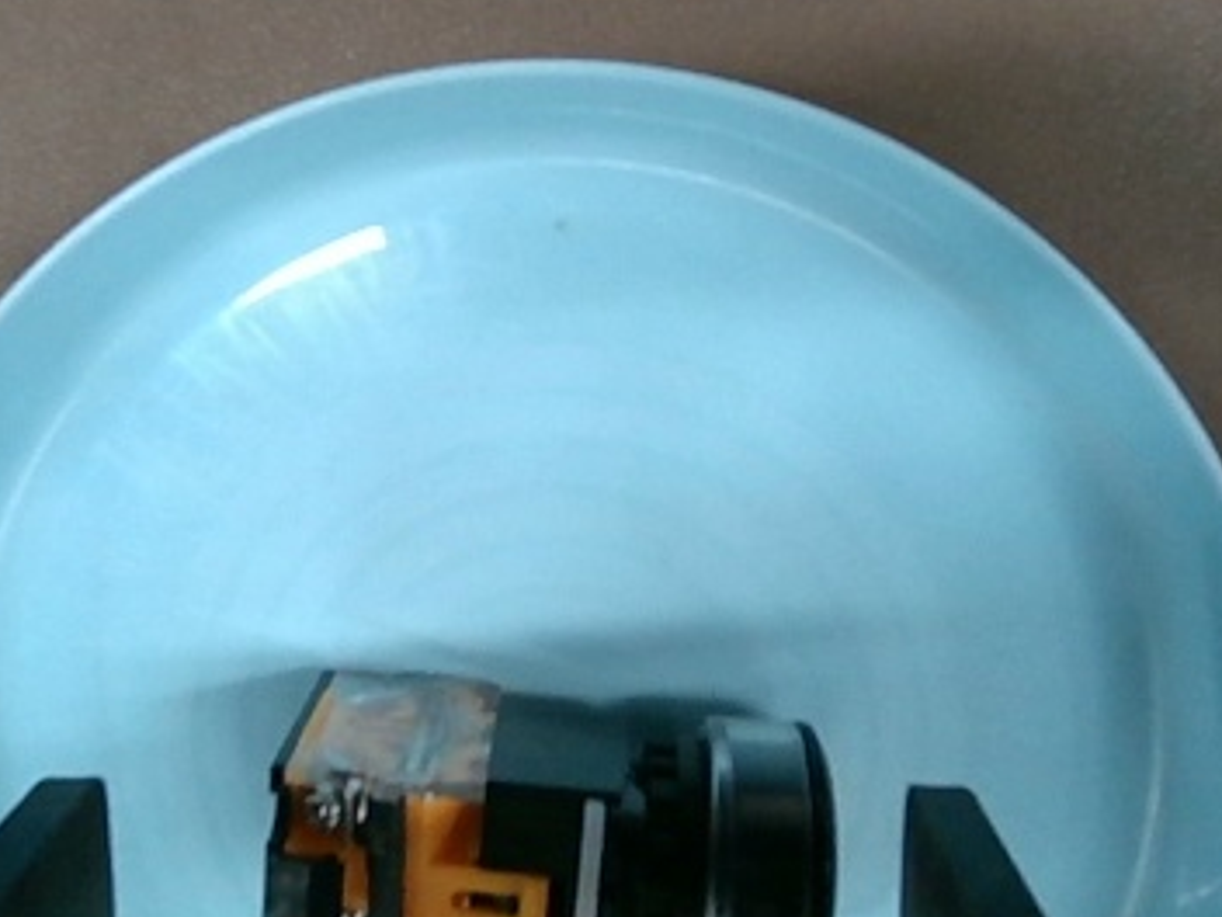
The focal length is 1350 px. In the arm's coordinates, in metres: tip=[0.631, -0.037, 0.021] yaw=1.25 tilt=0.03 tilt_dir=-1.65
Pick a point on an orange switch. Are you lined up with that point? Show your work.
Orange switch: at (546, 887)
Where the gripper would land: (506, 860)
Gap right in the picture: about 0.005 m
Gap up in the picture: about 0.001 m
Picture right, in the arm's axes = (cos(yaw), sin(yaw)) = (cos(1.25), sin(1.25)) = (0.315, 0.949)
Picture up, in the arm's axes = (-sin(yaw), cos(yaw)) = (-0.949, 0.315)
Move = gap right * picture right + gap up * picture up = 0.005 * (0.315, 0.949) + 0.001 * (-0.949, 0.315) = (0.001, 0.005) m
New position = tip + move = (0.631, -0.037) + (0.001, 0.005) = (0.632, -0.032) m
Distance to move = sqrt(0.001^2 + 0.005^2) = 0.005 m
Lined up (within 0.02 m)? 0.005 < 0.02, so yes
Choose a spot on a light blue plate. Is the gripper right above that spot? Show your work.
Light blue plate: at (512, 338)
Where the gripper would land: (506, 860)
Gap right in the picture: about 0.000 m
Gap up in the picture: about 0.062 m
Picture right, in the arm's axes = (cos(yaw), sin(yaw)) = (cos(1.25), sin(1.25)) = (0.315, 0.949)
Picture up, in the arm's axes = (-sin(yaw), cos(yaw)) = (-0.949, 0.315)
Move = gap right * picture right + gap up * picture up = 0.000 * (0.315, 0.949) + 0.062 * (-0.949, 0.315) = (-0.059, 0.020) m
New position = tip + move = (0.631, -0.037) + (-0.059, 0.020) = (0.572, -0.017) m
Distance to move = sqrt((-0.059)^2 + 0.020^2) = 0.062 m
Lined up (within 0.02 m)? 0.062 >= 0.02, so no
